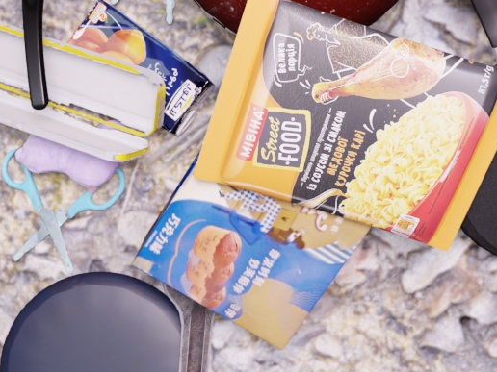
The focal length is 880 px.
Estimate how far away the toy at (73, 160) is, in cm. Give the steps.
Endpoints: (19, 149), (110, 178)
True size ≈ 9.0 cm
Size in pixels = √((110 − 19)² + (178 − 149)²) = 96 px
Depth = focal length × true size / size in pixels = 880 × 9.0 / 96 = 82.5 cm
